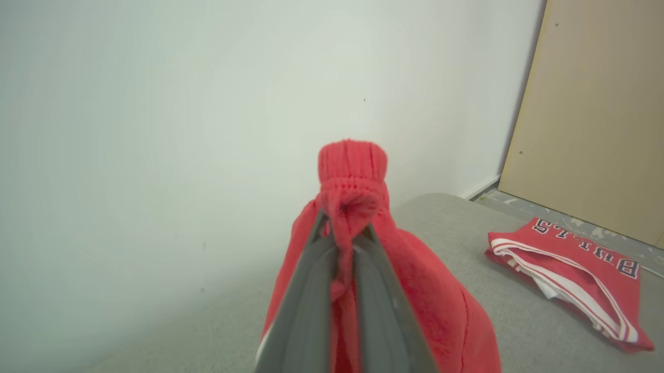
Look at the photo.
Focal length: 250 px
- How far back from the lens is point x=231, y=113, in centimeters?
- 41.7 centimeters
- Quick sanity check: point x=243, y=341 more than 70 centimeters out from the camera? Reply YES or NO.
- NO
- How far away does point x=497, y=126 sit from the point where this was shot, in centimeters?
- 104.1 centimeters
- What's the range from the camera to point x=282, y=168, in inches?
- 20.0 inches
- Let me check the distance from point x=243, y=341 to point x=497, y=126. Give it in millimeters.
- 1196 millimeters
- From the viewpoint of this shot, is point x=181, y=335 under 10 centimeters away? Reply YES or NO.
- NO
